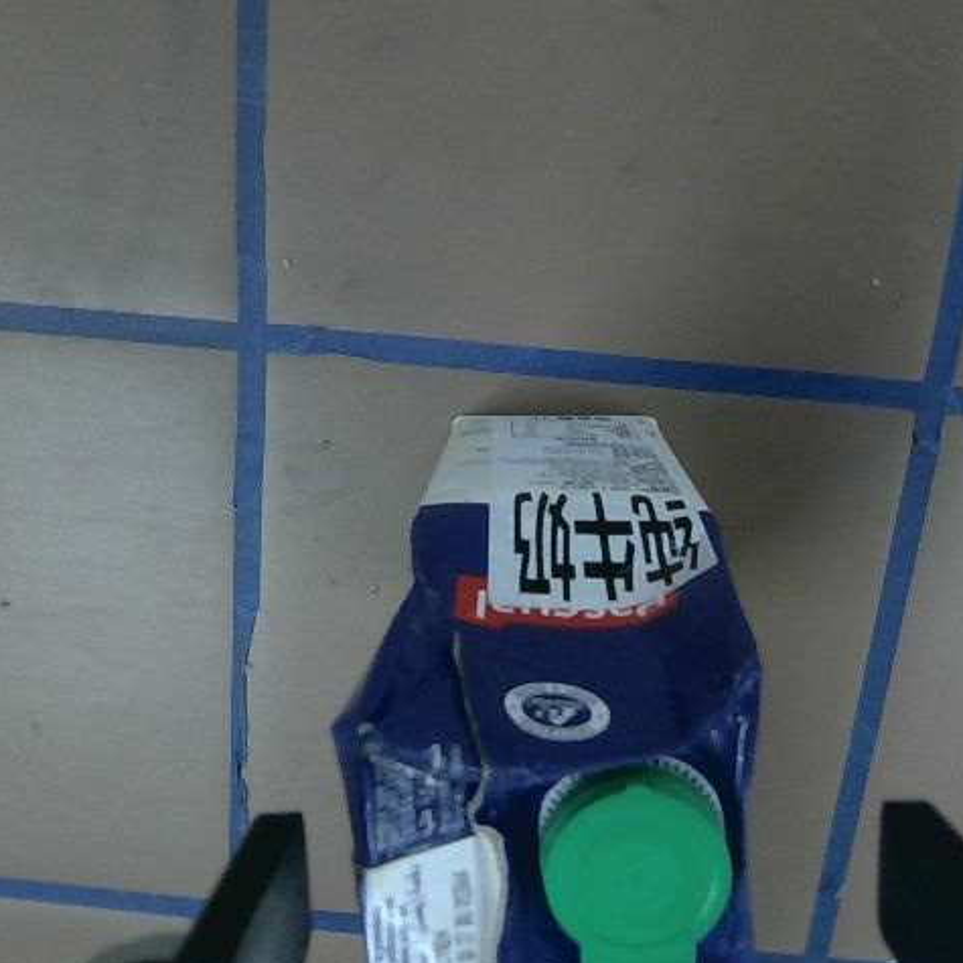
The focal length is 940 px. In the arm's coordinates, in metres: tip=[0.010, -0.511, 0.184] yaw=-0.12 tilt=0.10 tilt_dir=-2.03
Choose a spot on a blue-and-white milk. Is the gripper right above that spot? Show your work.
Blue-and-white milk: pixel (574, 588)
Spot straight below the gripper: (586, 825)
Error right in the image ≈ -0.001 m
Error up in the image ≈ 0.028 m
Image right, in the arm's axes = (cos(yaw), sin(yaw)) = (cos(-0.12), sin(-0.12)) = (0.993, -0.120)
Image up, in the arm's axes = (-sin(yaw), cos(yaw)) = (0.120, 0.993)
Move = error right · image right + error up · image up = -0.001 · (0.993, -0.120) + 0.028 · (0.120, 0.993) = (0.002, 0.028) m
Goal = tip + move = (0.010, -0.511) + (0.002, 0.028) = (0.012, -0.483) m
Distance to move = √(0.002² + 0.028²) = 0.028 m
Lined up (within 0.02 m)? 0.028 ≥ 0.02, so no
